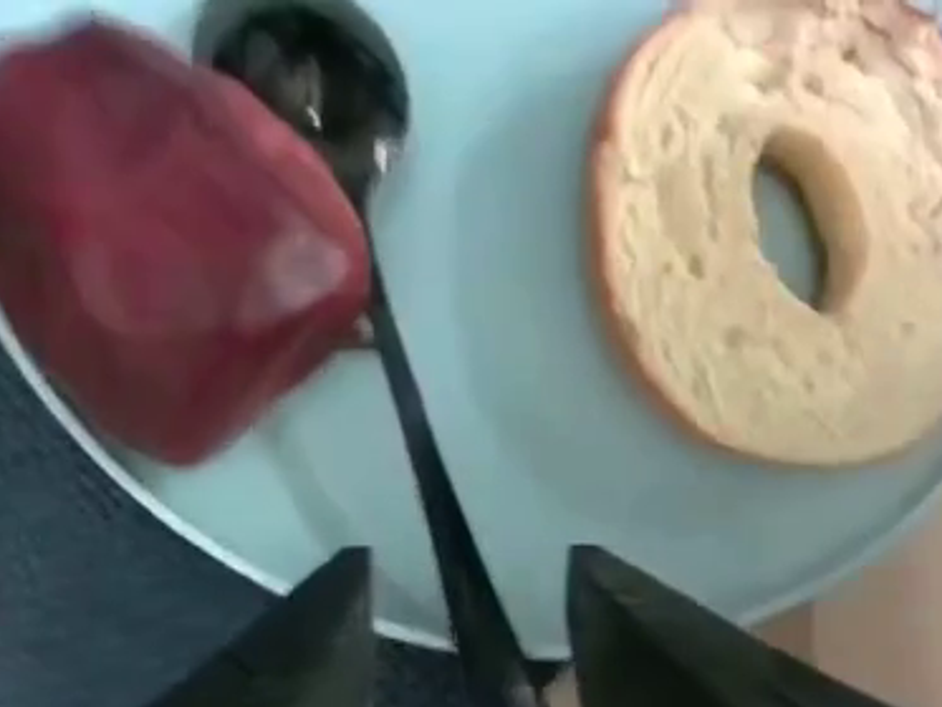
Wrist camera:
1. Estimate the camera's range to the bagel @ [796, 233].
approx. 18.7 cm
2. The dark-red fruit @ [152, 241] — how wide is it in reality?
approx. 6.9 cm
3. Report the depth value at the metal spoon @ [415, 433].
approx. 17.3 cm
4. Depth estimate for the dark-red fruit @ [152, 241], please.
approx. 12.7 cm
